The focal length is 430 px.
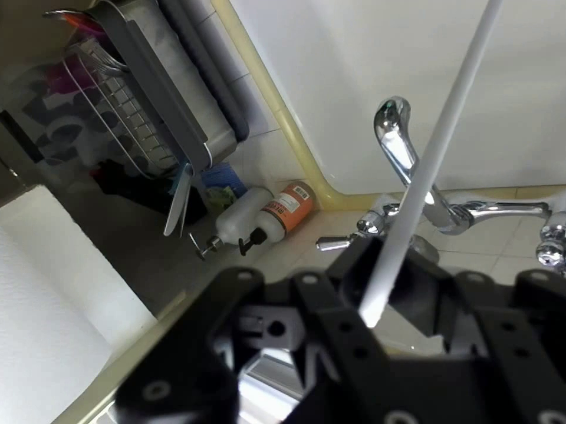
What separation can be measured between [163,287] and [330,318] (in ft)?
2.948

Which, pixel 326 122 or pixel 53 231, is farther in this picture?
pixel 326 122

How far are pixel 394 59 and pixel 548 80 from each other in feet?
0.810

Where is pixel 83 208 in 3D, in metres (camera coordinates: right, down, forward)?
(-0.720, -0.014, 1.571)

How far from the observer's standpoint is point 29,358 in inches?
22.73

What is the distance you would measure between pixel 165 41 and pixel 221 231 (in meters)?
0.373

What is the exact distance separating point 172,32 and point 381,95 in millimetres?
391

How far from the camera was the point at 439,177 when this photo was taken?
26.07 inches

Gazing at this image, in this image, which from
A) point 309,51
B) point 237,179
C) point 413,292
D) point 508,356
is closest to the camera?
point 508,356

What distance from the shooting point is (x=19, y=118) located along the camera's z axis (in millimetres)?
1087

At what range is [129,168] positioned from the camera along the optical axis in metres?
1.088

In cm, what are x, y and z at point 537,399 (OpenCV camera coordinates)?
(4.3, 3.2, 7.2)

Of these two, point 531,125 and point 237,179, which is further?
point 237,179

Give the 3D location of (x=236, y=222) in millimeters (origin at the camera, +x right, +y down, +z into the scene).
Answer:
(-94, 22, 883)

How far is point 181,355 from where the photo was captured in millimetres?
92

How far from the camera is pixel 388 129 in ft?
1.167

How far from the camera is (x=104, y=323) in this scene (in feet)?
2.513

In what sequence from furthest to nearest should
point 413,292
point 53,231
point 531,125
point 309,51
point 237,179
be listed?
1. point 237,179
2. point 309,51
3. point 53,231
4. point 531,125
5. point 413,292

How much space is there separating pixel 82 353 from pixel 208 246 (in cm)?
31.7

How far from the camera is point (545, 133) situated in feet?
1.891

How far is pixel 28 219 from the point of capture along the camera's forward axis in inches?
27.53

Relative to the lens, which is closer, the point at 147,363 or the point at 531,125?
the point at 147,363

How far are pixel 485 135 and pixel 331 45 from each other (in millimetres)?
314
